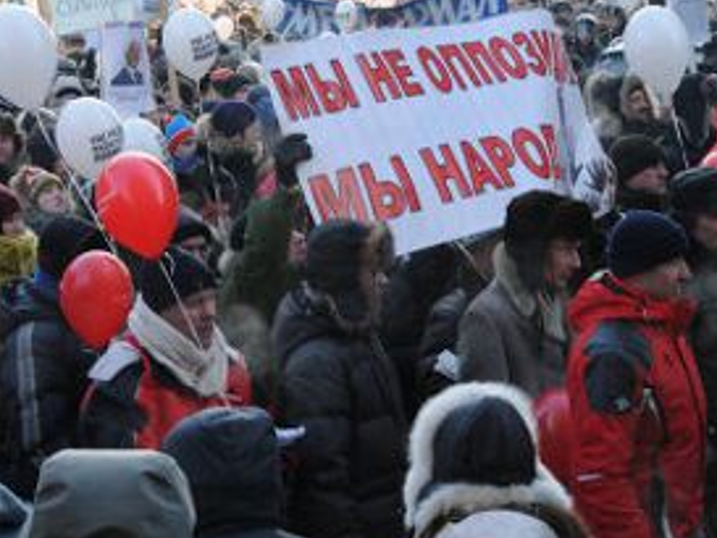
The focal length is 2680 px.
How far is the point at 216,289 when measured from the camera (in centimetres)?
810

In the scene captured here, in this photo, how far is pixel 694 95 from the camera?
14.5 meters

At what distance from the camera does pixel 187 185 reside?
11.6m

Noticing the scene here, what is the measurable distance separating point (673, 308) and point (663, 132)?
6185 millimetres

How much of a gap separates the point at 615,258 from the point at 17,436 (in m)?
1.90

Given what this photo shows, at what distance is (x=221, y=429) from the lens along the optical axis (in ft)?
16.0

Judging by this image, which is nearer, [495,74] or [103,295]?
[103,295]

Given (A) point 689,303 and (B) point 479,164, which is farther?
(B) point 479,164

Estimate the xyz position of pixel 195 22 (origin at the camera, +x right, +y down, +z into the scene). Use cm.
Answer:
(-98, -149, 1620)

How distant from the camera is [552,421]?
6.88 m

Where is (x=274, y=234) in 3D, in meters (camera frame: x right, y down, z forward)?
(-0.28, -0.11, 9.00)

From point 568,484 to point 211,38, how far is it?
32.8 ft

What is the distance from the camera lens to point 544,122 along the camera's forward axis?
9476 mm

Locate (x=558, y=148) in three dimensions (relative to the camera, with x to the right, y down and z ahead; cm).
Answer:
(71, -43, 949)

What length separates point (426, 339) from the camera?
8.14 m

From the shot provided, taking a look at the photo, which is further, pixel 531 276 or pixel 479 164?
pixel 479 164

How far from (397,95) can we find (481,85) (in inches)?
13.1

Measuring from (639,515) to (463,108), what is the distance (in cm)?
297

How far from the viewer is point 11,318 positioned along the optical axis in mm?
8702

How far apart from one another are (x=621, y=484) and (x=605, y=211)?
9.20 feet

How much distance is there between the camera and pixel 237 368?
7321mm
